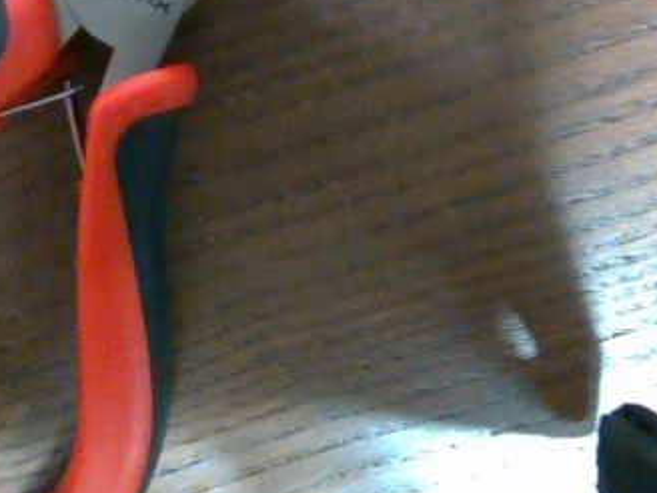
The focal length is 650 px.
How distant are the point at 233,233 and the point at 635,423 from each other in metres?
0.060

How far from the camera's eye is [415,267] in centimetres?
9.5

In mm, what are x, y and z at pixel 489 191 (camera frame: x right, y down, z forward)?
(22, -8, 93)

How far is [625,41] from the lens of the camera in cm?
8.8

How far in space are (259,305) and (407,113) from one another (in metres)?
0.034

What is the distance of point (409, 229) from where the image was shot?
0.093 m

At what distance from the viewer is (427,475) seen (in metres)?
0.108

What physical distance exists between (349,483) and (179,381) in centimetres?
3.2

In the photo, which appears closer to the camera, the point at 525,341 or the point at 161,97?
the point at 161,97

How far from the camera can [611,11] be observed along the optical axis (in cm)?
8.6

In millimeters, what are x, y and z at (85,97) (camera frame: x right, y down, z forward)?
(-31, -19, 79)

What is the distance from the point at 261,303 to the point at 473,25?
4.8cm

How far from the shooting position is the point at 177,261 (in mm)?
91

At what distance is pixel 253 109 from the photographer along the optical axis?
85mm

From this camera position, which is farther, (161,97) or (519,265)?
(519,265)

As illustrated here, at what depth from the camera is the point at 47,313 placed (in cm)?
9.2

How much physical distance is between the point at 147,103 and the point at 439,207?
4.2 cm

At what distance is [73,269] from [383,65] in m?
0.052

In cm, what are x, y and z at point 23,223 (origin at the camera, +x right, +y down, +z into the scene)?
(-4.3, -0.3, 8.7)

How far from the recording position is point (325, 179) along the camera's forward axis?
9.0 centimetres
